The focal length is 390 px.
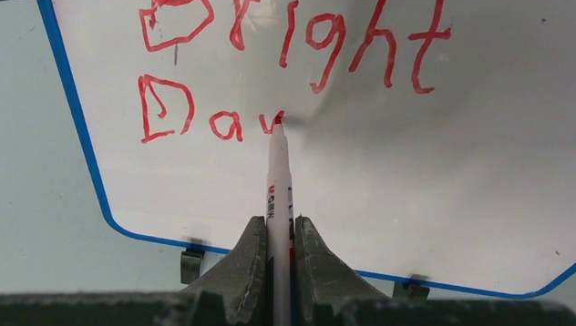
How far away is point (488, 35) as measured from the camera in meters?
0.14

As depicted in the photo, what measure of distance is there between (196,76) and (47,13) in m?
0.06

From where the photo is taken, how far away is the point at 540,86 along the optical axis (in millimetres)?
156

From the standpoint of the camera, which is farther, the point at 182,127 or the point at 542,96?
the point at 182,127

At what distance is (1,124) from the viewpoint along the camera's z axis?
0.28 m

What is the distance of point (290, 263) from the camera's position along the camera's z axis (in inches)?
4.49

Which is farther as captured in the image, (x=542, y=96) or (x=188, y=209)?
(x=188, y=209)

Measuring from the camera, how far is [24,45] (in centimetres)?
28.3

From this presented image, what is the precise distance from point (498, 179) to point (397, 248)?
73mm

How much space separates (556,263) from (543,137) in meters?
0.11

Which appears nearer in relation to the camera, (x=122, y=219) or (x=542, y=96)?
(x=542, y=96)

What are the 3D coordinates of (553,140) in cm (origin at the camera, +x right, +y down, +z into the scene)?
(11.7, -1.0, 17.3)

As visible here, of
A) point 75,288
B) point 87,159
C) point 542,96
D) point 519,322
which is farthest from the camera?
point 75,288

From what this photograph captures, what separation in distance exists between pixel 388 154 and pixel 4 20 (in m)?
0.29

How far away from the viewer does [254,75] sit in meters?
0.17

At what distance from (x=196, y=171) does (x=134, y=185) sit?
0.04 meters

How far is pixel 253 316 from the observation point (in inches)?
2.69

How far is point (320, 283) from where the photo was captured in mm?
83

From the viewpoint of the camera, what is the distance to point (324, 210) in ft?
0.73

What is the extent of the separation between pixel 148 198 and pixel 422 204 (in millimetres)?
156

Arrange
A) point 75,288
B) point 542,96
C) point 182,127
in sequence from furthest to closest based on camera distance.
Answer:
point 75,288 → point 182,127 → point 542,96

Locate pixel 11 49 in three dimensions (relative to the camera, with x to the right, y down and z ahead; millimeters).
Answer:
(-200, -82, 282)

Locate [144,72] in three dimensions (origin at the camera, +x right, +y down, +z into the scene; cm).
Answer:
(-6.2, -3.9, 17.0)
